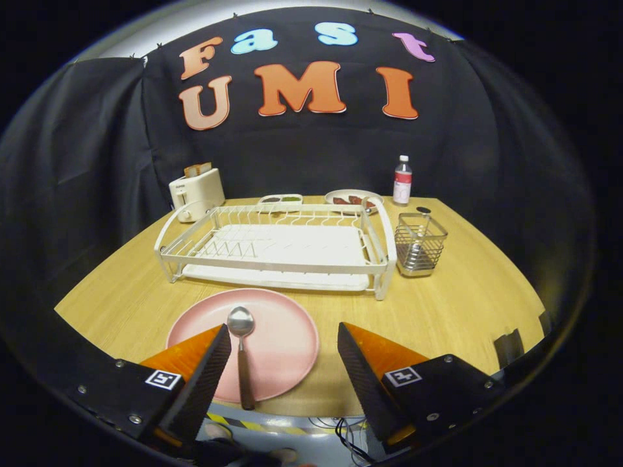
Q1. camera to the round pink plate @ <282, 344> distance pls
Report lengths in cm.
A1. 22.5

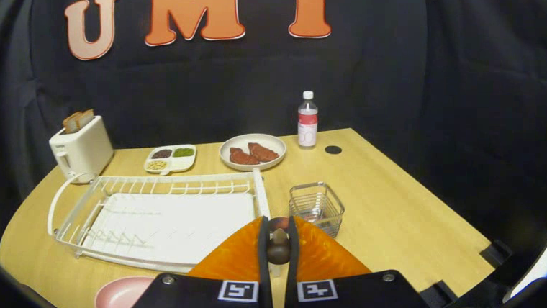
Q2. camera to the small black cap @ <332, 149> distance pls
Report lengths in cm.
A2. 68.9

